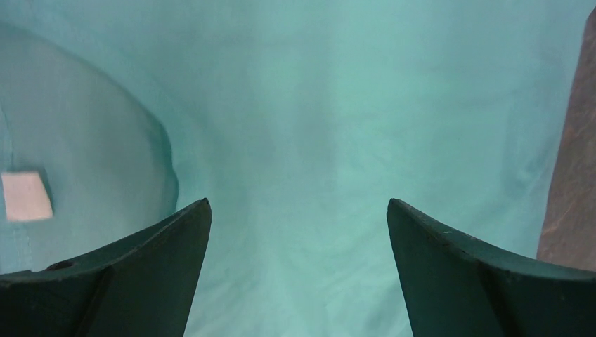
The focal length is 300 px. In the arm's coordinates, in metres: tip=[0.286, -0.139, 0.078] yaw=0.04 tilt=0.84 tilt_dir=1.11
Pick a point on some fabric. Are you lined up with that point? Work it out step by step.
Fabric: at (334, 105)
Going straight down, the gripper lands at: (252, 181)
Gap right in the picture: about 0.066 m
Gap up in the picture: about 0.051 m
Picture right, in the arm's axes = (cos(yaw), sin(yaw)) = (cos(0.04), sin(0.04)) = (0.999, 0.040)
Picture up, in the arm's axes = (-sin(yaw), cos(yaw)) = (-0.040, 0.999)
Move = gap right * picture right + gap up * picture up = 0.066 * (0.999, 0.040) + 0.051 * (-0.040, 0.999) = (0.064, 0.054) m
Goal = tip + move = (0.286, -0.139) + (0.064, 0.054) = (0.350, -0.085) m
Length of the move = sqrt(0.064^2 + 0.054^2) = 0.084 m
Lined up (within 0.02 m)? 0.084 >= 0.02, so no
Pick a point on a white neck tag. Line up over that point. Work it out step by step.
White neck tag: at (27, 203)
Going straight down, the gripper lands at: (252, 181)
Gap right in the picture: about -0.119 m
Gap up in the picture: about 0.002 m
Picture right, in the arm's axes = (cos(yaw), sin(yaw)) = (cos(0.04), sin(0.04)) = (0.999, 0.040)
Picture up, in the arm's axes = (-sin(yaw), cos(yaw)) = (-0.040, 0.999)
Move = gap right * picture right + gap up * picture up = -0.119 * (0.999, 0.040) + 0.002 * (-0.040, 0.999) = (-0.119, -0.003) m
Goal = tip + move = (0.286, -0.139) + (-0.119, -0.003) = (0.167, -0.142) m
Length of the move = sqrt((-0.119)^2 + (-0.003)^2) = 0.119 m
Lined up before moving (within 0.02 m)? 0.119 >= 0.02, so no
